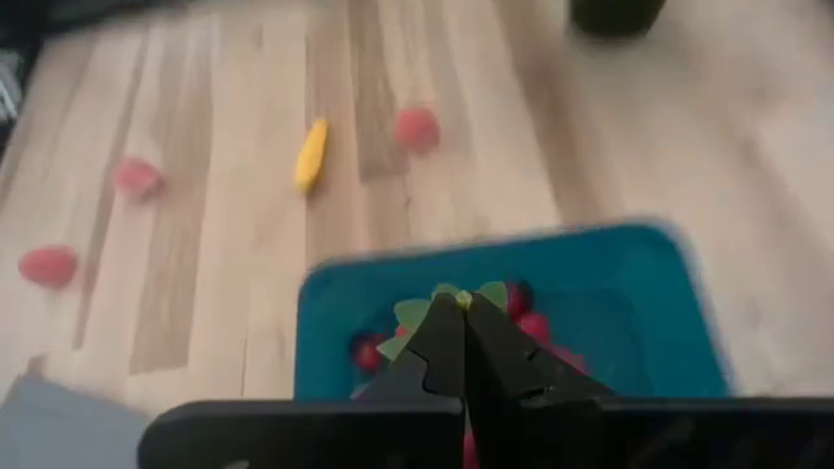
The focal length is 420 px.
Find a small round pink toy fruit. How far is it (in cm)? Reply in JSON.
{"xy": [47, 265], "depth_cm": 32.6}
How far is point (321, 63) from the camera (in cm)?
38.3
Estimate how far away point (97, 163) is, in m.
0.389
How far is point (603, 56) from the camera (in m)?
0.323
